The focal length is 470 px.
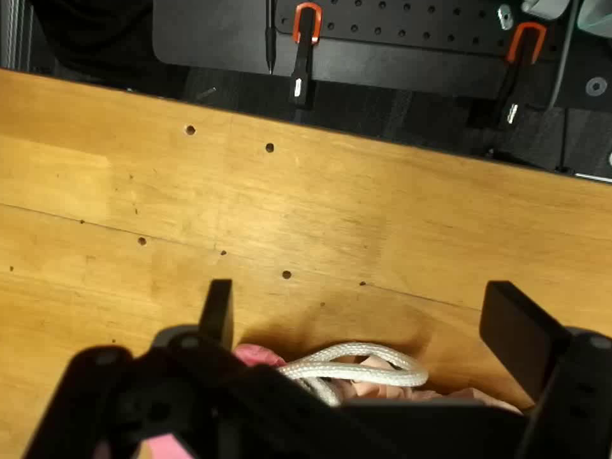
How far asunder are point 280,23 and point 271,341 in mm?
354

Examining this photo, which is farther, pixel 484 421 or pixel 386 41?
pixel 386 41

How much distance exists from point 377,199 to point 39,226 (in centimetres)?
36.7

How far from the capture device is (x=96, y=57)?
1.33m

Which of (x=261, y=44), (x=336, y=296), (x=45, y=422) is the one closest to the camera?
(x=45, y=422)

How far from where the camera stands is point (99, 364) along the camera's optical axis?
10.0 centimetres

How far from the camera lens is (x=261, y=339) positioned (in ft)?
1.68

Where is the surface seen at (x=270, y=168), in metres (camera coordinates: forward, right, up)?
(0.451, -0.035, 0.059)

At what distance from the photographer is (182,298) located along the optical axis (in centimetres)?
50.7

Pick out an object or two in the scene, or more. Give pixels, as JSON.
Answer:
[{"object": "rope", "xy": [365, 374]}]

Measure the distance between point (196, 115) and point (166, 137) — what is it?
38 millimetres

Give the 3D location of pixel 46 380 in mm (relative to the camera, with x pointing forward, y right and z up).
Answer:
(566, -327, -190)

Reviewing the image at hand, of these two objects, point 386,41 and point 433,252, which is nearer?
point 433,252

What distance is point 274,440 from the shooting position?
8.0cm

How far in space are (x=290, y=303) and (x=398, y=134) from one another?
84.6 cm

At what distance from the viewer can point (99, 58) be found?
1328 millimetres

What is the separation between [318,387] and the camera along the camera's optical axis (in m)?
0.45

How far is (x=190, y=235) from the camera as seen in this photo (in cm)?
48.3
